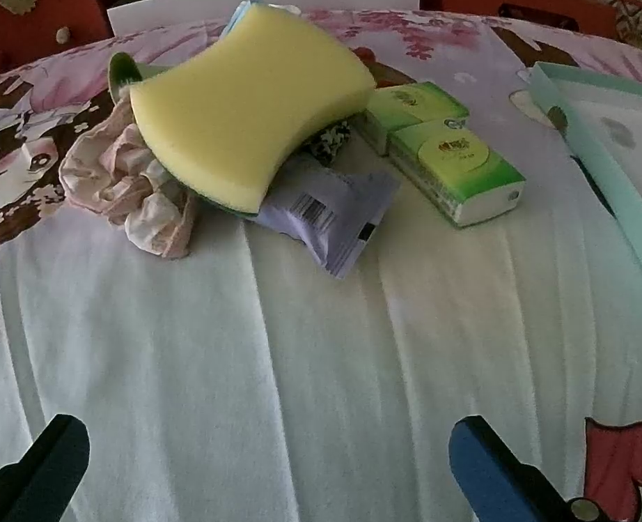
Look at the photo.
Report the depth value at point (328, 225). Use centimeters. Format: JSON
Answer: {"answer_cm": 17.5}
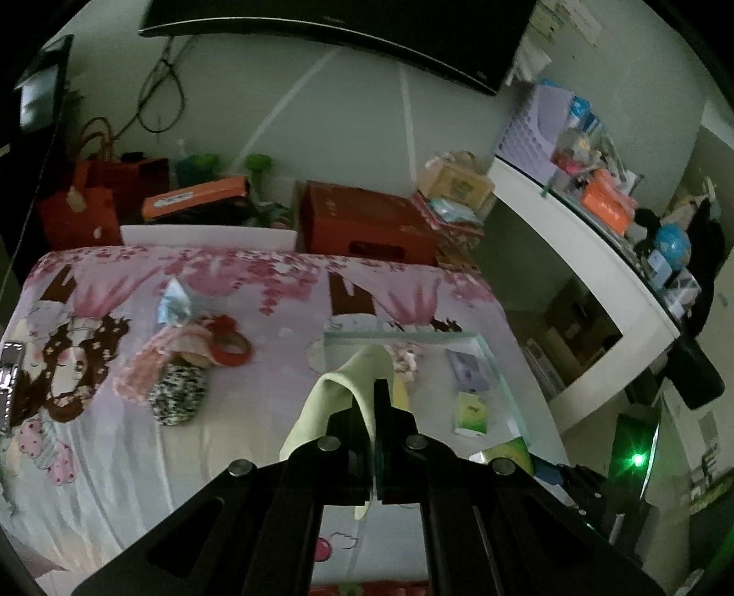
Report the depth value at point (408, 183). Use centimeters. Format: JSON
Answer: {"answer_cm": 83.4}
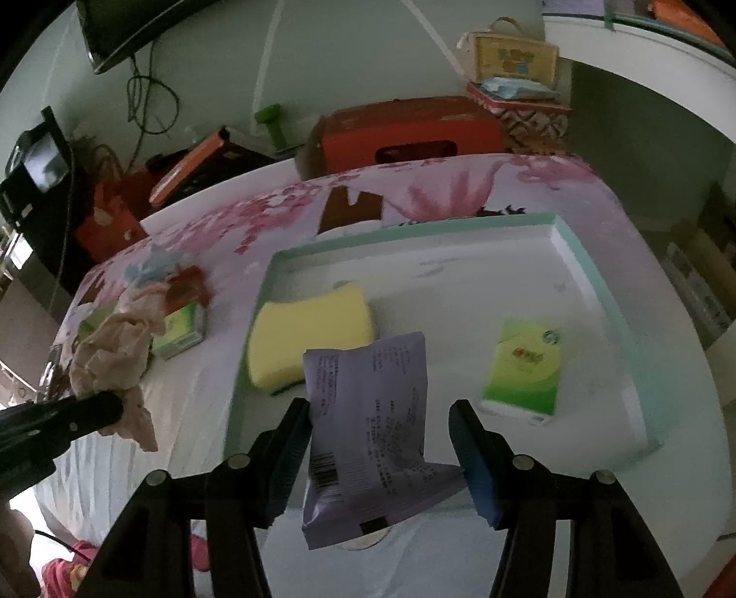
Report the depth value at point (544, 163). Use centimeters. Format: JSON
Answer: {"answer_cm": 36.8}
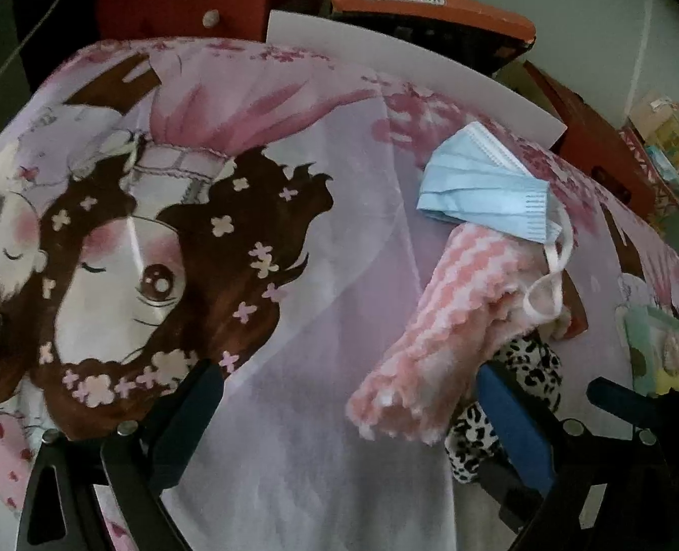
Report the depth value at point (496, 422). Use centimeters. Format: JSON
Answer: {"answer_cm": 8.7}
